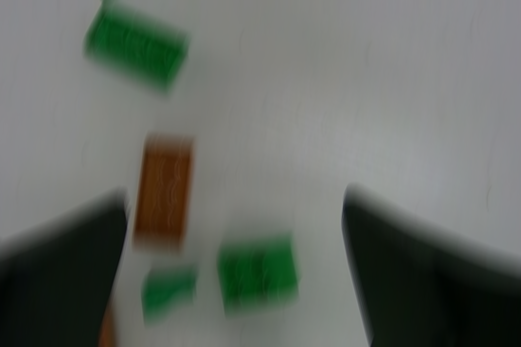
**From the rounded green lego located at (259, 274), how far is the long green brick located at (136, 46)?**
About 16.9cm

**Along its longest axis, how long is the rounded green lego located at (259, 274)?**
About 4.8cm

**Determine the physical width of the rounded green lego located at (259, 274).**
About 3.2cm

